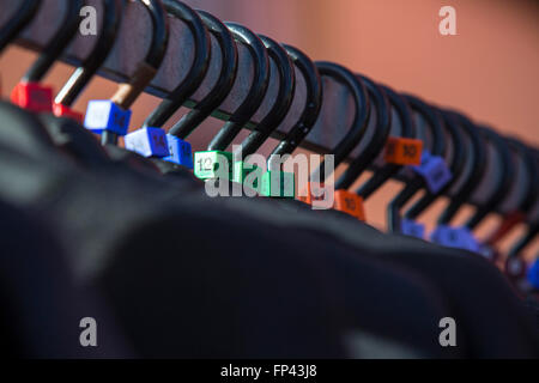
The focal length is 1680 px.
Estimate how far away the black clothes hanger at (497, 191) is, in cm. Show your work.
Edges: (488, 128), (472, 229)
Real size ≈ 5.7 cm
Apparent size = √((488 - 472)² + (229 - 128)²) = 102 px
Depth = focal length × real size / apparent size = 1680 × 5.7 / 102 = 93.9 cm
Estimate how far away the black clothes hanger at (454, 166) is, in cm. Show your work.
Edges: (446, 113), (413, 220)
Real size ≈ 5.8 cm
Apparent size = √((446 - 413)² + (220 - 113)²) = 112 px
Depth = focal length × real size / apparent size = 1680 × 5.8 / 112 = 87.0 cm
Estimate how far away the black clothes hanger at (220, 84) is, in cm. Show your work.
Edges: (213, 15), (183, 139)
Real size ≈ 5.3 cm
Apparent size = √((213 - 183)² + (139 - 15)²) = 128 px
Depth = focal length × real size / apparent size = 1680 × 5.3 / 128 = 69.6 cm
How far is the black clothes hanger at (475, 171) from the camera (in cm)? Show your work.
Edges: (453, 111), (448, 224)
Real size ≈ 6.0 cm
Apparent size = √((453 - 448)² + (224 - 111)²) = 113 px
Depth = focal length × real size / apparent size = 1680 × 6.0 / 113 = 89.2 cm
